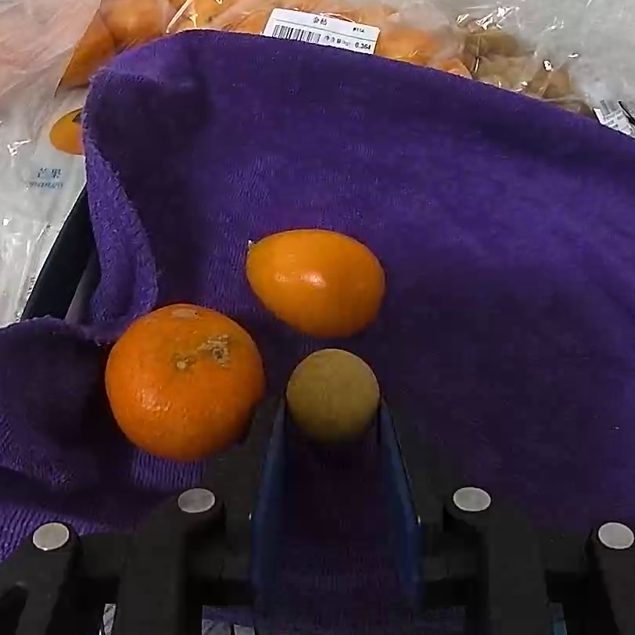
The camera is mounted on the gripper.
What is the camera-frame offset (left/right, up/down, forward/back) of the purple towel at pixel (557, 260) relative to the yellowish fruit at pixel (331, 391)? Use mm. -> 98 millimeters to the right, 36 millimeters up and 78 millimeters forward.
The gripper's maximum opening is 50 millimeters. Is the yellowish fruit at pixel (331, 391) narrow enough to go between the fingers? Answer yes or no. -> Yes.
